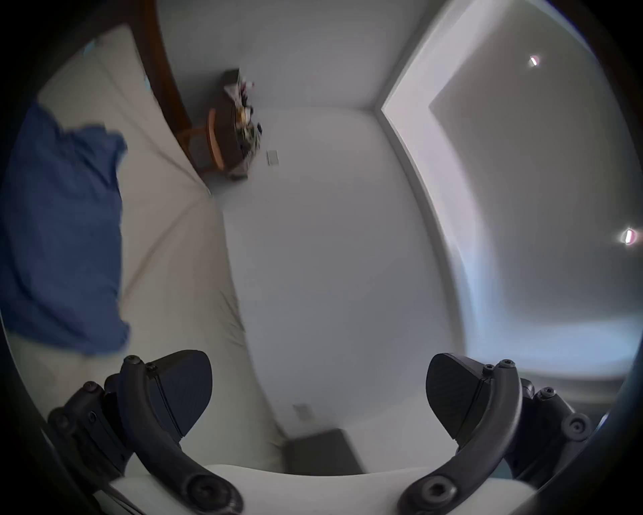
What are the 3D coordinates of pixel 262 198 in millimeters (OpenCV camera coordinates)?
(-500, -503, 1511)

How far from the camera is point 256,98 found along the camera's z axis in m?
1.456

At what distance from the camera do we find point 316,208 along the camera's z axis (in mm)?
1572

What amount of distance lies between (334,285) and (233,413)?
3.638 feet

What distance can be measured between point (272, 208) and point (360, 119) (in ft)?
5.263

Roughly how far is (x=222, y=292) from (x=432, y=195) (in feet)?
6.615

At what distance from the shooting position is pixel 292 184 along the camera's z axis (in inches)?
62.09

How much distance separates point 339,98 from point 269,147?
103.2cm

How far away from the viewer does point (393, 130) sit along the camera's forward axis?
72.09 inches

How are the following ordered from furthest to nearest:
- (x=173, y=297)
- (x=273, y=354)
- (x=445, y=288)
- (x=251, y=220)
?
(x=445, y=288) → (x=251, y=220) → (x=273, y=354) → (x=173, y=297)

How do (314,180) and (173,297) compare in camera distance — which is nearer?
(173,297)

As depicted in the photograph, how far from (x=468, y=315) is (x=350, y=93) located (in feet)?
9.069

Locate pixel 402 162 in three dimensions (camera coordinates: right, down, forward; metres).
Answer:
(0.910, -1.092, 1.863)

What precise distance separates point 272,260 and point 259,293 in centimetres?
27.2

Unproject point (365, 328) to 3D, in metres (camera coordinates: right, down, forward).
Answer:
(0.352, 0.563, 1.441)

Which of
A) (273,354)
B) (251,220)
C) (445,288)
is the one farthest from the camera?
(445,288)

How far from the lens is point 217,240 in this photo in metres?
1.119

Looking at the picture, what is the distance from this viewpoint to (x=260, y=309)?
1345 mm

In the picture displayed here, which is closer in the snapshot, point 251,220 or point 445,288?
point 251,220

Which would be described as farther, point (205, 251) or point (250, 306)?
point (250, 306)

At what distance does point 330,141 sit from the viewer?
1.743 m

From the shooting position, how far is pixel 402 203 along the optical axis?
5.718 feet

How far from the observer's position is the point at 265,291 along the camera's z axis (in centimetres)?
138.0
